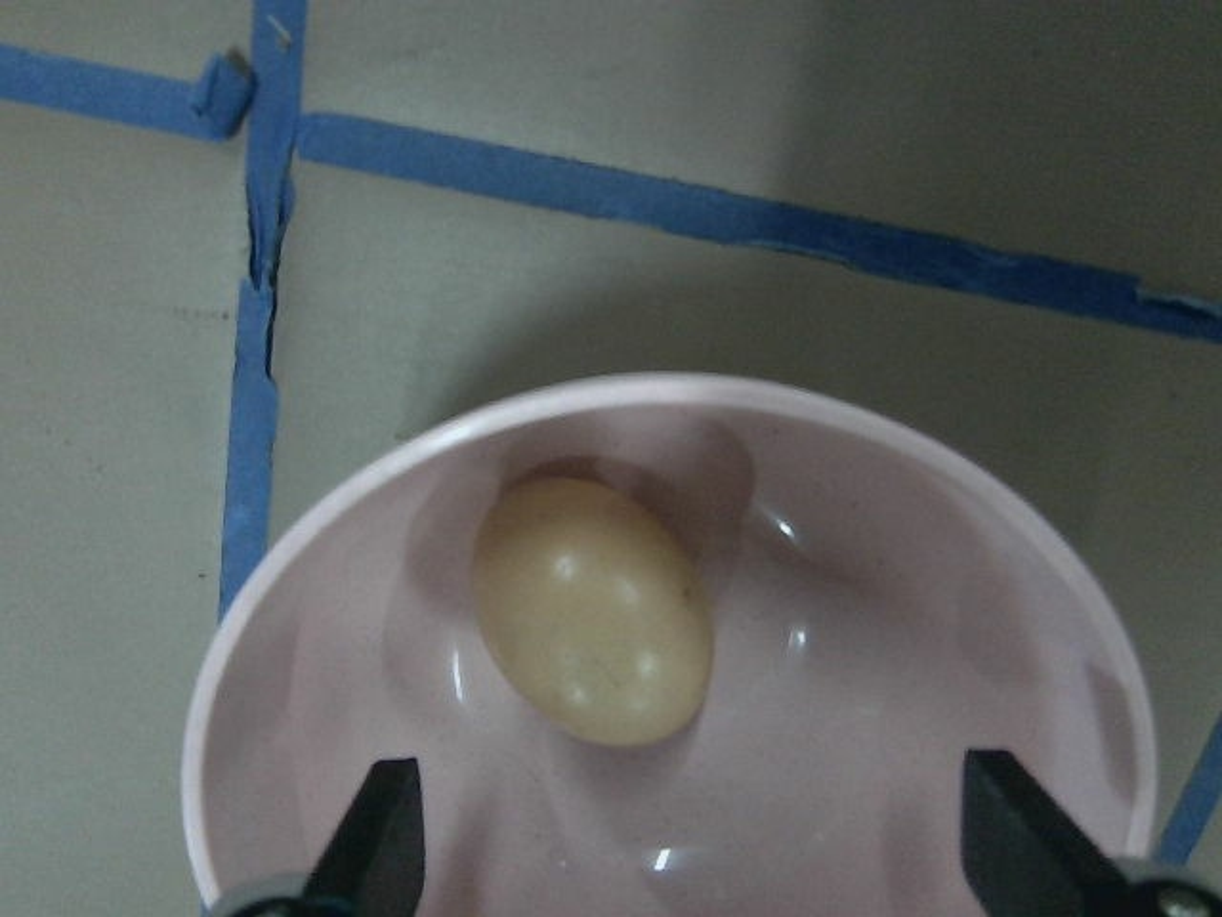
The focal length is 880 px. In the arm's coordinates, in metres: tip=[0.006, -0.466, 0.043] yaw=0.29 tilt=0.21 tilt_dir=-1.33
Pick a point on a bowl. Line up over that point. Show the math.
Bowl: at (905, 619)
Spot straight below the gripper: (679, 730)
Offset right in the picture ≈ 0.046 m
Offset up in the picture ≈ 0.018 m
Picture right, in the arm's axes = (cos(yaw), sin(yaw)) = (cos(0.29), sin(0.29)) = (0.958, 0.286)
Picture up, in the arm's axes = (-sin(yaw), cos(yaw)) = (-0.286, 0.958)
Move = offset right * picture right + offset up * picture up = 0.046 * (0.958, 0.286) + 0.018 * (-0.286, 0.958) = (0.039, 0.030) m
Goal = tip + move = (0.006, -0.466) + (0.039, 0.030) = (0.045, -0.436) m
Length of the move = sqrt(0.039^2 + 0.030^2) = 0.049 m
Already lined up (within 0.02 m)? 0.049 >= 0.02, so no
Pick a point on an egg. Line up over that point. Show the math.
Egg: at (596, 625)
Spot straight below the gripper: (679, 730)
Offset right in the picture ≈ -0.016 m
Offset up in the picture ≈ 0.023 m
Picture right, in the arm's axes = (cos(yaw), sin(yaw)) = (cos(0.29), sin(0.29)) = (0.958, 0.286)
Picture up, in the arm's axes = (-sin(yaw), cos(yaw)) = (-0.286, 0.958)
Move = offset right * picture right + offset up * picture up = -0.016 * (0.958, 0.286) + 0.023 * (-0.286, 0.958) = (-0.022, 0.017) m
Goal = tip + move = (0.006, -0.466) + (-0.022, 0.017) = (-0.016, -0.449) m
Length of the move = sqrt((-0.022)^2 + 0.017^2) = 0.028 m
Already lined up (within 0.02 m)? 0.028 >= 0.02, so no
